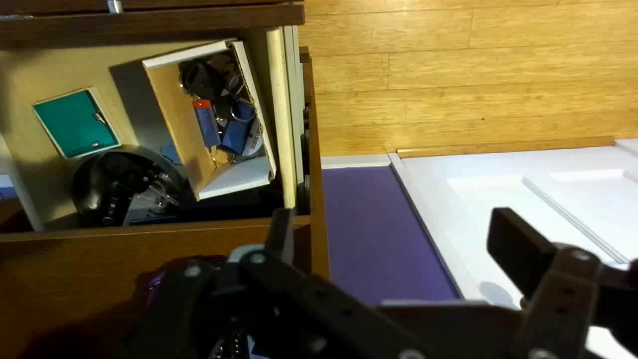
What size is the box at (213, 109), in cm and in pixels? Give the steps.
Physical size ≈ 14.4 cm
Edges: (191, 48), (242, 189)
Apparent size = sqrt((242 - 191)^2 + (189 - 48)^2) = 150 px
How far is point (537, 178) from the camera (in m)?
1.35
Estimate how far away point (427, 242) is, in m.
1.02
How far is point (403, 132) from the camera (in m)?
1.52
